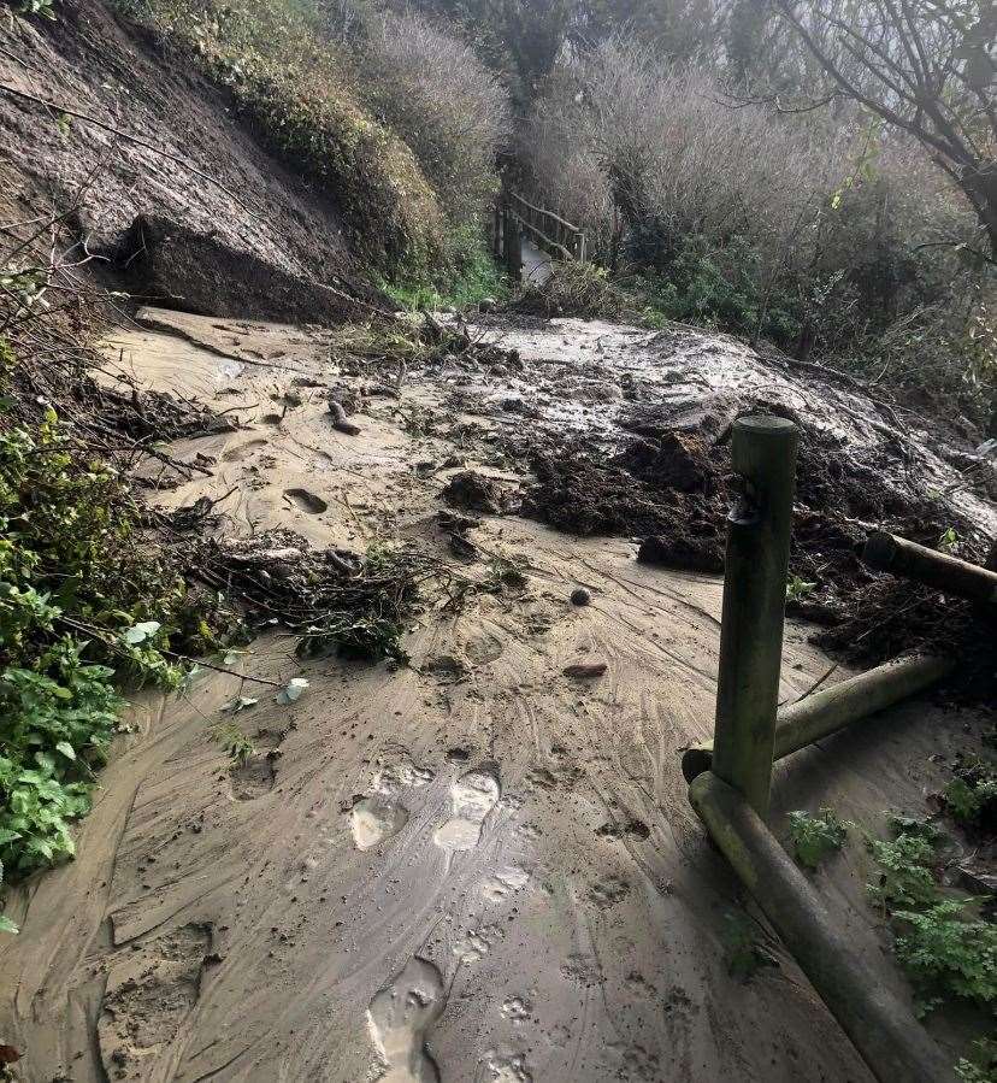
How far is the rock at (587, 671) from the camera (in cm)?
403.5
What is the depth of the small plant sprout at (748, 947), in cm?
257.8
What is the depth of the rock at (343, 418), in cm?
664.1
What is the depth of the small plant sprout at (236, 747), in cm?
347.7
